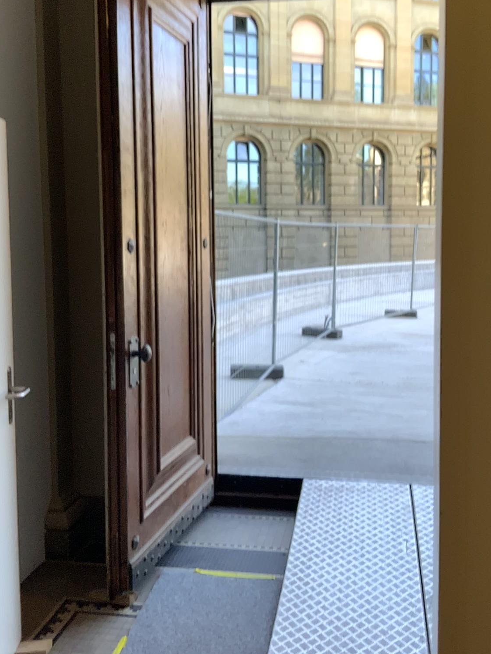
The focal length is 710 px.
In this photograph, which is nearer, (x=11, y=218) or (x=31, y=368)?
(x=11, y=218)

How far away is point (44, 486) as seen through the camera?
3.52 m

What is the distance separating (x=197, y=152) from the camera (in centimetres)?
350

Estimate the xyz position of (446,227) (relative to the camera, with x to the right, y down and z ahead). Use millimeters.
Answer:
(296, -146, 1026)

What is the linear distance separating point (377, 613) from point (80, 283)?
2.08 m

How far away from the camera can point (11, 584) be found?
2732 millimetres

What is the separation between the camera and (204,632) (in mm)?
2834

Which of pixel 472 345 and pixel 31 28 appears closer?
pixel 472 345

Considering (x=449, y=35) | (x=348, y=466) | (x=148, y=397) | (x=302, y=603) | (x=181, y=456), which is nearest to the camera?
(x=449, y=35)

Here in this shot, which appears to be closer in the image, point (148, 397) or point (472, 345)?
point (472, 345)

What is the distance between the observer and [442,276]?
1046 mm

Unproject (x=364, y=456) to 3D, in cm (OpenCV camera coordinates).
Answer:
(75, 82, 449)

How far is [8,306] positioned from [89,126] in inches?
42.4

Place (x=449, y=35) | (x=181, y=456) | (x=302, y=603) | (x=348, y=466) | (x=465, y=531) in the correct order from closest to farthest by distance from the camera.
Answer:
(x=449, y=35) → (x=465, y=531) → (x=302, y=603) → (x=181, y=456) → (x=348, y=466)

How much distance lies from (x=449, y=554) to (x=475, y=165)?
0.59 metres

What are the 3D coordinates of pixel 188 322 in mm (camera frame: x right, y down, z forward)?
(-292, -23, 3600)

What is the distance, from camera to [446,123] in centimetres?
101

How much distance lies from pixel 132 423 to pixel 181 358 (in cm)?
63

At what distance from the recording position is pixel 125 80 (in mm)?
2825

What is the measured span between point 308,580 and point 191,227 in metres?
1.73

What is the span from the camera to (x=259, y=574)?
10.9 ft

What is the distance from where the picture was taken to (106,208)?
2884mm

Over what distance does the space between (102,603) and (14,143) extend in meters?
2.03
